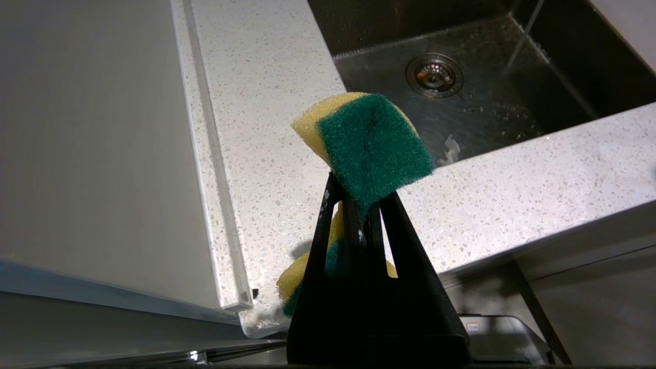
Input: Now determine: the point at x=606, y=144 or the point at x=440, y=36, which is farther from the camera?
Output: the point at x=440, y=36
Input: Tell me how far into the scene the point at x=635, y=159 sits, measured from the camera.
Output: 29.7 cm
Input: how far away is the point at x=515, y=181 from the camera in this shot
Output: 27.9 cm
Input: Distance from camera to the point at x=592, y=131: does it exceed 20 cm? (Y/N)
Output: Y
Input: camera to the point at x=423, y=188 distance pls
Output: 27.0 cm
